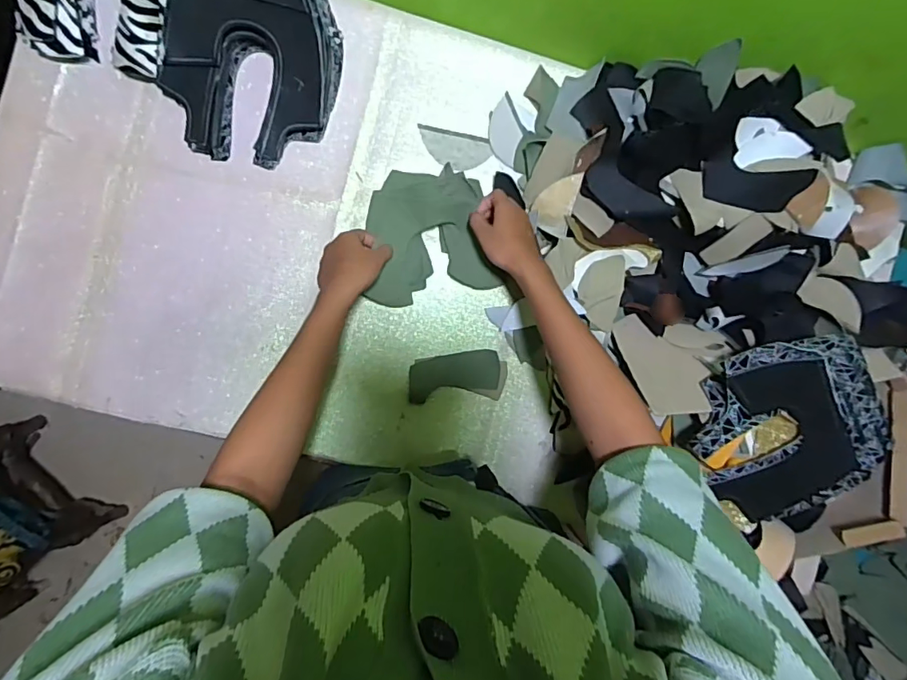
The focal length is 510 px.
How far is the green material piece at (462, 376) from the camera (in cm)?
67.4
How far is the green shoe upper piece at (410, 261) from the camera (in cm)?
65.9
